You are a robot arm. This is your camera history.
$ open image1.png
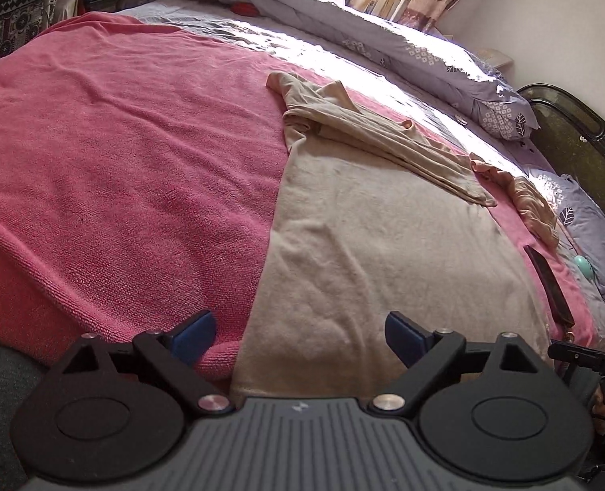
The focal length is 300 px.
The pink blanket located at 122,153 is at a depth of 18.6 centimetres.
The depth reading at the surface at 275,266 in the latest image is 17.4 centimetres.
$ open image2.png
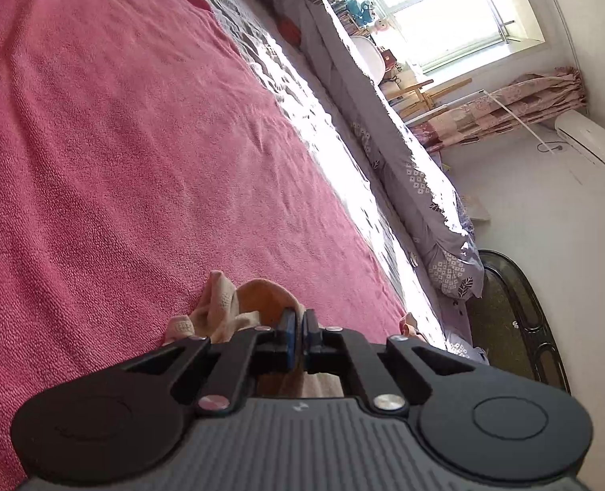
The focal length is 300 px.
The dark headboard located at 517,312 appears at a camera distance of 123.5 centimetres.
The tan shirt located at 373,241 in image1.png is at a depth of 23.2 centimetres.
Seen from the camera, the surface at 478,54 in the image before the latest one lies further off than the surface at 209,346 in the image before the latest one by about 145.6 centimetres.
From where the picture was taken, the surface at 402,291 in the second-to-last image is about 20.9 centimetres away.
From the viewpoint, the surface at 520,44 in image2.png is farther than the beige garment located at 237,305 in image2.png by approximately 154.2 centimetres.
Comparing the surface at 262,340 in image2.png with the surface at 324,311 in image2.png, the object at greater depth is the surface at 324,311 in image2.png.
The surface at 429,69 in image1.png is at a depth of 96.8 centimetres.
